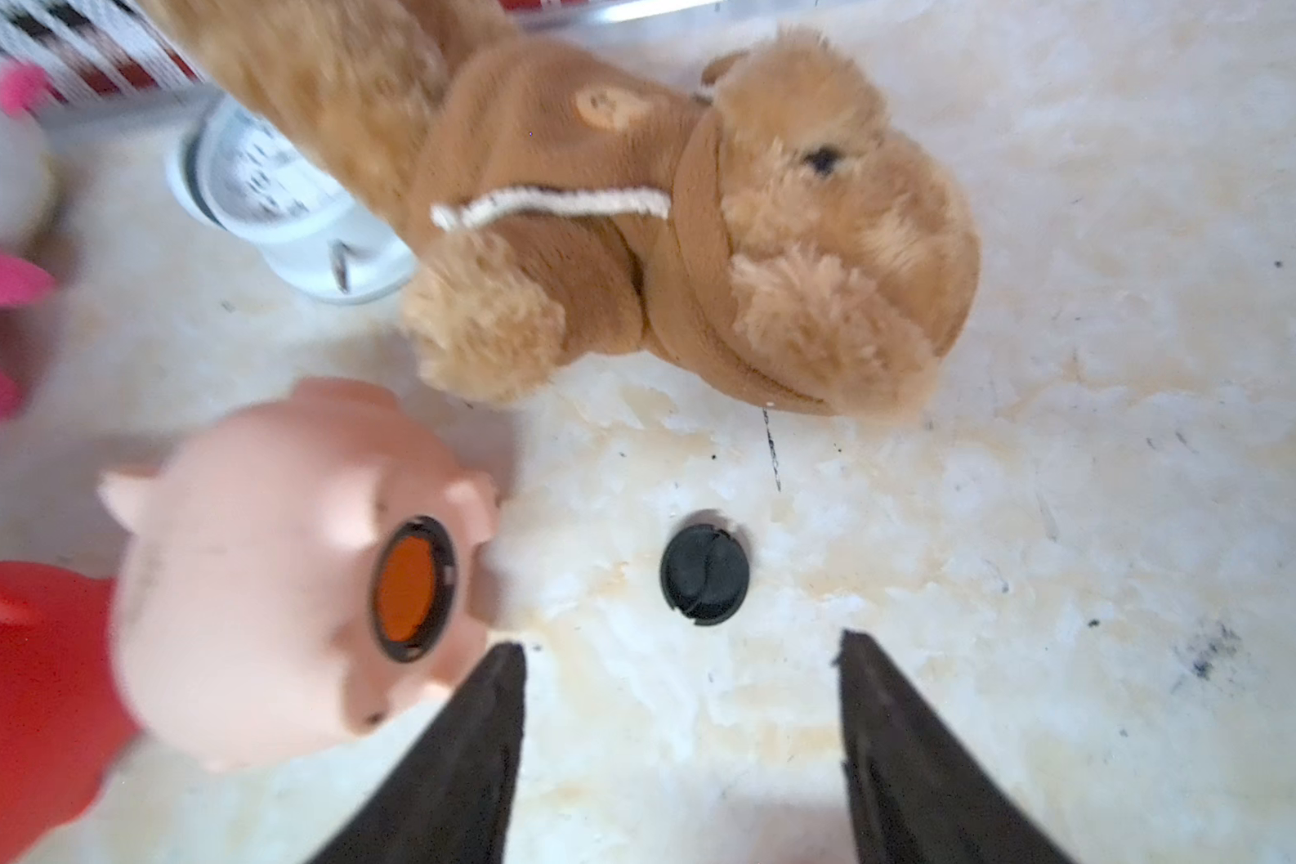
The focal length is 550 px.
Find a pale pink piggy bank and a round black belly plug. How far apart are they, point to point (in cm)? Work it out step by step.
Pale pink piggy bank: pixel (312, 520), depth ≈ 16.4 cm
Round black belly plug: pixel (704, 571), depth ≈ 22.4 cm
Difference in the image plane ≈ 12.6 cm
Depth difference = 22.4 − 16.4 = 6.0 cm
Total distance = √(difference in the image plane² + depth difference²) = √(12.6² + 6.0²) = 14.0 cm
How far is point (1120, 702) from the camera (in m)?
0.194
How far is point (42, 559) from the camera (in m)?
0.285
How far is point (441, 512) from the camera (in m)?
0.200
